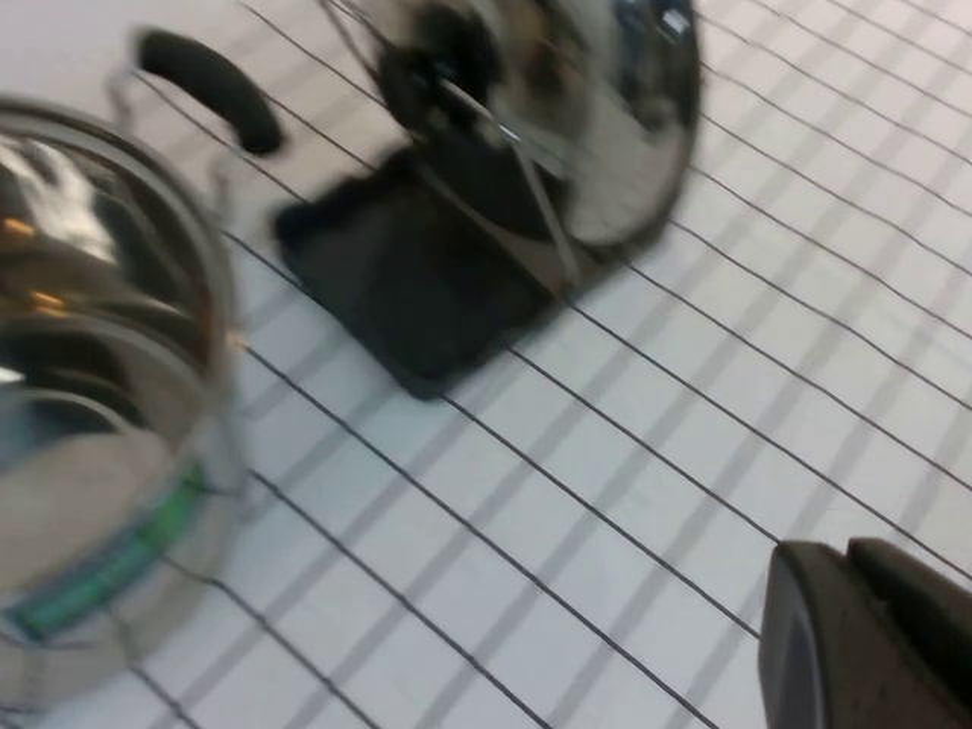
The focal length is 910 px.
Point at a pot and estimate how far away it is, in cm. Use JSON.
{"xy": [123, 470], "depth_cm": 43.9}
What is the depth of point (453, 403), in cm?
47.8
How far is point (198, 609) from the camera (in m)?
0.406
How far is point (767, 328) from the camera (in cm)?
52.8
